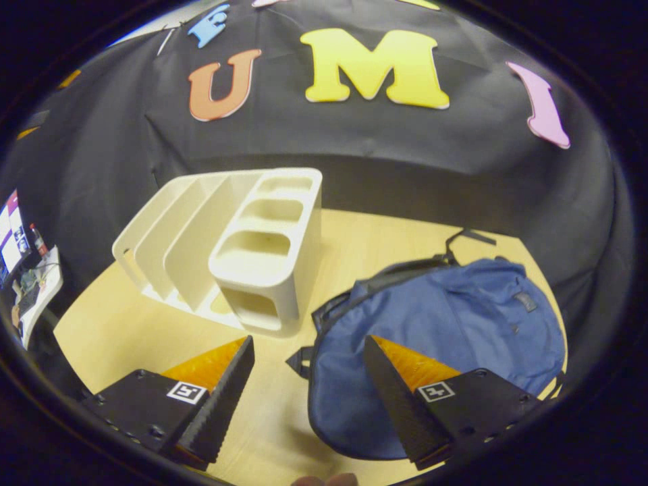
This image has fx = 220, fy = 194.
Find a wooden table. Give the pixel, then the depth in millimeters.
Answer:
(146, 337), 302 millimetres
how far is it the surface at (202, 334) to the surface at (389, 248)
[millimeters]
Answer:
The Euclidean distance from the surface at (202, 334) to the surface at (389, 248) measures 448 millimetres.
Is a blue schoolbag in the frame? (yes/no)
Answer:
Yes
